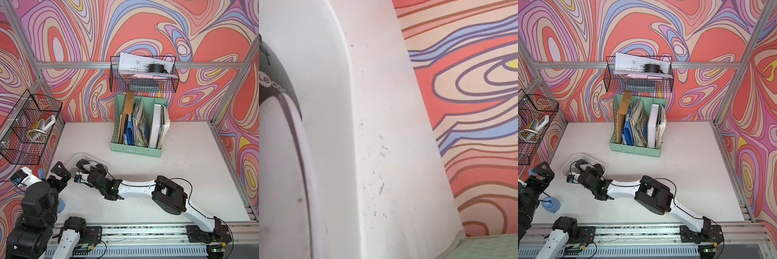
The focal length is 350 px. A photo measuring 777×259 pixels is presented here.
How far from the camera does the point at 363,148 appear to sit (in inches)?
13.25

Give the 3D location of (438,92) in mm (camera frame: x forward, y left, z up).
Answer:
(581, -71, 56)

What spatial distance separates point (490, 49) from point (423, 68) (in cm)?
9.6

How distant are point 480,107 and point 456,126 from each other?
0.139ft

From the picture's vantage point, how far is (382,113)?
400mm

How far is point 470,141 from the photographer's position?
1.892ft

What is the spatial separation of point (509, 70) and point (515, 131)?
0.08 m

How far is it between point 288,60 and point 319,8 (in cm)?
3.9

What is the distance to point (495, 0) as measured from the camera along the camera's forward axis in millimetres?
537

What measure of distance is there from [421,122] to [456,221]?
13.2 cm

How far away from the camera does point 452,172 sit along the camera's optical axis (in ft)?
1.94

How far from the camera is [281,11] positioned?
0.22 m

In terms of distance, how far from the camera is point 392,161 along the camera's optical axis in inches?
15.30

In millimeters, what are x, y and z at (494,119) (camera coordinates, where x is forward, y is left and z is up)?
(562, -143, 18)

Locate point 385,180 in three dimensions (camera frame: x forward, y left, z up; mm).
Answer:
(360, 7, -45)

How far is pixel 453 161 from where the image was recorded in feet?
1.93

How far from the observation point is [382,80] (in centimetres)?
42.7
